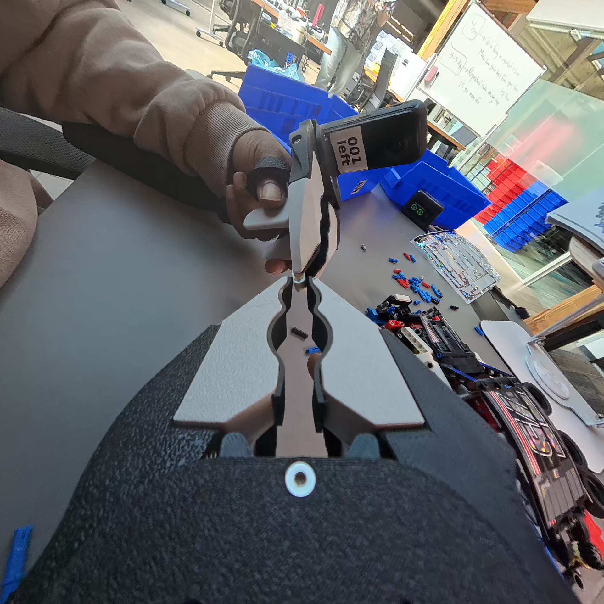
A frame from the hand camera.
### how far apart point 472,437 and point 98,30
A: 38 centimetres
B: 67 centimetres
A: 38 centimetres

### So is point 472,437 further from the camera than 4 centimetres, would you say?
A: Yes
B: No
A: Yes

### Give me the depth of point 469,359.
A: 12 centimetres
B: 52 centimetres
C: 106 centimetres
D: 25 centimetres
D: 25 centimetres

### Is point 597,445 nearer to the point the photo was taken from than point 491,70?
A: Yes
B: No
A: Yes

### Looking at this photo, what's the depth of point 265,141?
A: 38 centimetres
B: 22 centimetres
B: 22 centimetres

